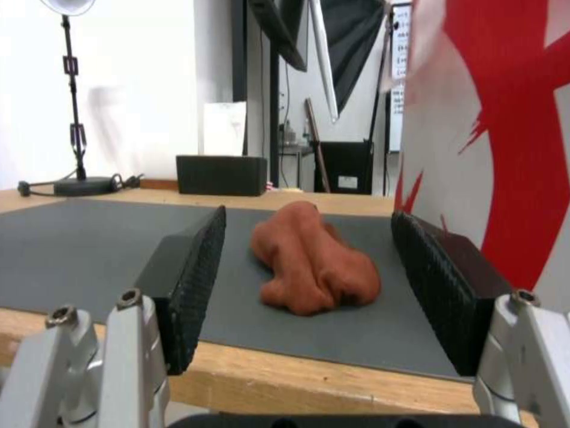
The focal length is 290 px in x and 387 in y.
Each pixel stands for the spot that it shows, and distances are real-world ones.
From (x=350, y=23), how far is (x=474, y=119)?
121.6 centimetres

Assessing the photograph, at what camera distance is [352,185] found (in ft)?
8.94

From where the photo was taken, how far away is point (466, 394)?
0.17m

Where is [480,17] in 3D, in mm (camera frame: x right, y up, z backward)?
(159, 120, -237)

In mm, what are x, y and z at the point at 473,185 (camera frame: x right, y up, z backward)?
(160, 18, -248)

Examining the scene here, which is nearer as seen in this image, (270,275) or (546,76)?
(546,76)

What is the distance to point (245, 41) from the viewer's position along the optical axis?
0.96 m

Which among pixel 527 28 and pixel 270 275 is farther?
pixel 270 275

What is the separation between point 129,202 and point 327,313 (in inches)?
23.41

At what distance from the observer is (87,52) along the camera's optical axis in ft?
3.00

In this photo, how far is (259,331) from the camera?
22.8 cm

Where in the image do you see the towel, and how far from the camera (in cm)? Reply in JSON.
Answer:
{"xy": [310, 260], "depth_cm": 27.4}

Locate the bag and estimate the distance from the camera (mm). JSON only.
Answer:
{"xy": [506, 148], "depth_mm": 215}

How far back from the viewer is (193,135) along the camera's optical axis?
887 mm

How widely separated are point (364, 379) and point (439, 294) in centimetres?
10.2

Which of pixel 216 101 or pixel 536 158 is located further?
pixel 216 101

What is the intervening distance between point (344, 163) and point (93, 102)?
7.017 ft

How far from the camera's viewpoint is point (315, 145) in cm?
261.1

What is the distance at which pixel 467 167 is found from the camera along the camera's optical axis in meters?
0.25
